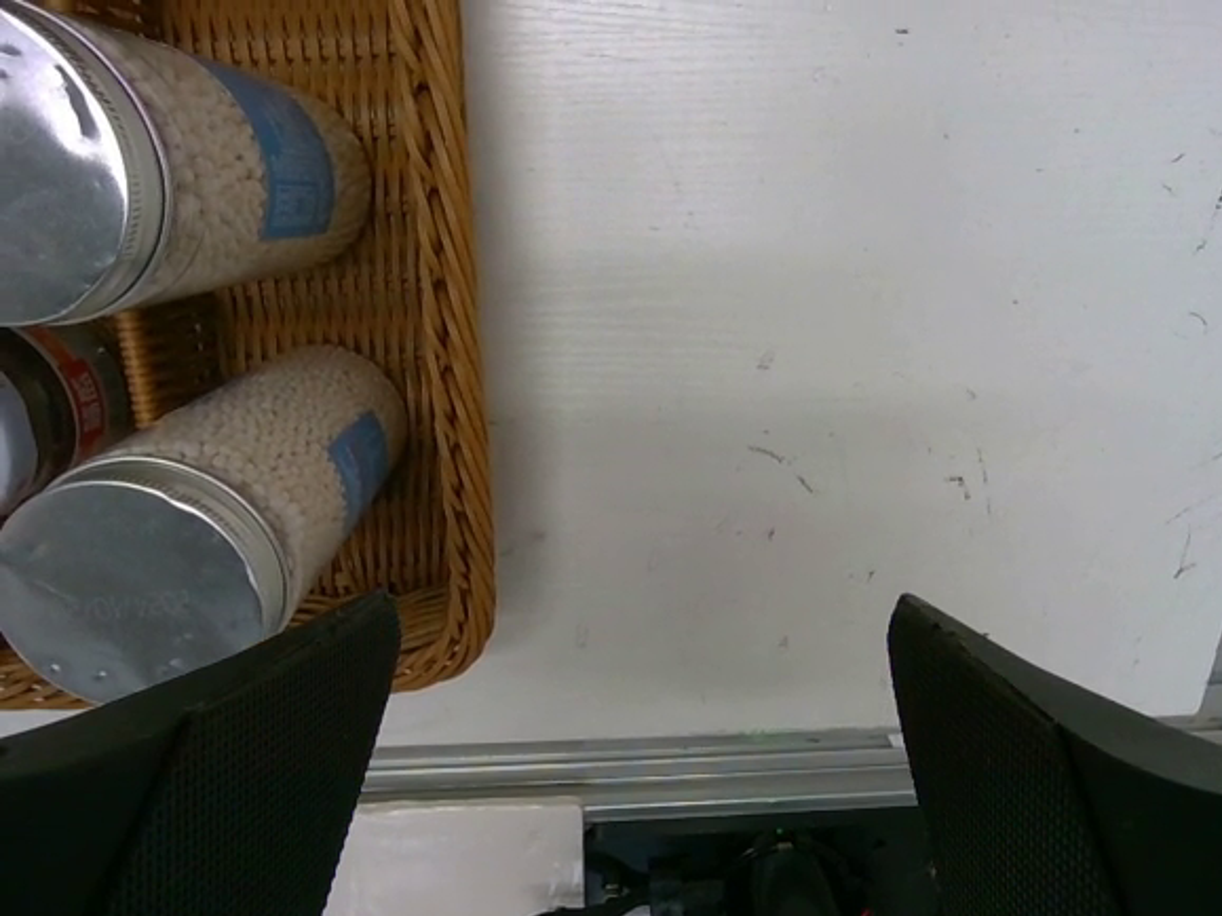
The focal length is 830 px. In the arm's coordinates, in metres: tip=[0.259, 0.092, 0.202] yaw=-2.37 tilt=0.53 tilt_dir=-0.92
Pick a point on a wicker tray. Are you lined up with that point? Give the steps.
Wicker tray: pixel (376, 58)
Spot straight below the gripper: (627, 386)
Error right in the image ≈ -0.083 m
Error up in the image ≈ 0.114 m
Image right, in the arm's axes = (cos(yaw), sin(yaw)) = (cos(-2.37), sin(-2.37)) = (-0.717, -0.697)
Image up, in the arm's axes = (-sin(yaw), cos(yaw)) = (0.697, -0.717)
Move = error right · image right + error up · image up = -0.083 · (-0.717, -0.697) + 0.114 · (0.697, -0.717) = (0.139, -0.024) m
Goal = tip + move = (0.259, 0.092) + (0.139, -0.024) = (0.398, 0.068) m
Distance to move = √(0.139² + (-0.024)²) = 0.141 m
Lined up (within 0.02 m)? 0.141 ≥ 0.02, so no
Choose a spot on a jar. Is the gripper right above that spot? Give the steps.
Jar: pixel (176, 174)
Spot straight below the gripper: (627, 386)
Error right in the image ≈ -0.091 m
Error up in the image ≈ 0.074 m
Image right, in the arm's axes = (cos(yaw), sin(yaw)) = (cos(-2.37), sin(-2.37)) = (-0.717, -0.697)
Image up, in the arm's axes = (-sin(yaw), cos(yaw)) = (0.697, -0.717)
Move = error right · image right + error up · image up = -0.091 · (-0.717, -0.697) + 0.074 · (0.697, -0.717) = (0.117, 0.010) m
Goal = tip + move = (0.259, 0.092) + (0.117, 0.010) = (0.376, 0.102) m
Distance to move = √(0.117² + 0.010²) = 0.117 m
Lined up (within 0.02 m)? 0.117 ≥ 0.02, so no
